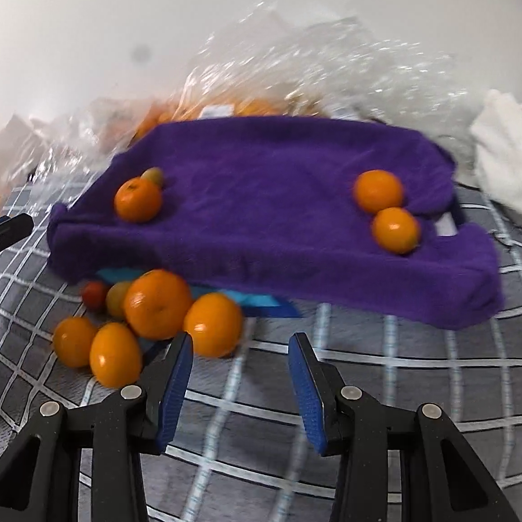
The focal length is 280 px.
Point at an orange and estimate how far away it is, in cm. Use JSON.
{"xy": [157, 303], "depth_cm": 14.8}
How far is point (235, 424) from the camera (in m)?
0.126
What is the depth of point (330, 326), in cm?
15.5
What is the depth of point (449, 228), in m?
0.169
